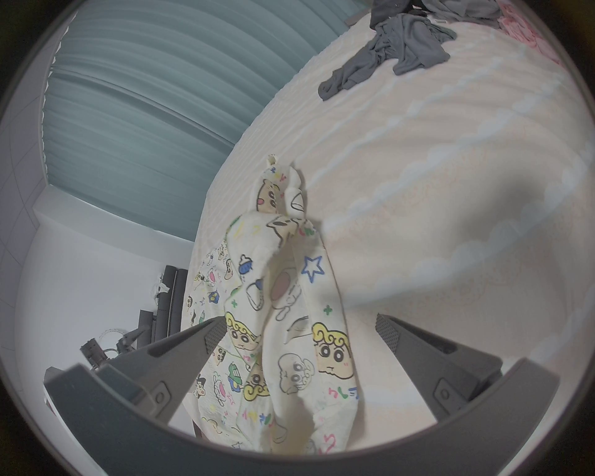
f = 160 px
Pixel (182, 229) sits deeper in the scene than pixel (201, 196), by 0.371m.
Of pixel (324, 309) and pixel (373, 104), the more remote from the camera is pixel (373, 104).
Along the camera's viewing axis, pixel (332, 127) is 0.215m out.
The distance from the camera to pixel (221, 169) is 0.999m.
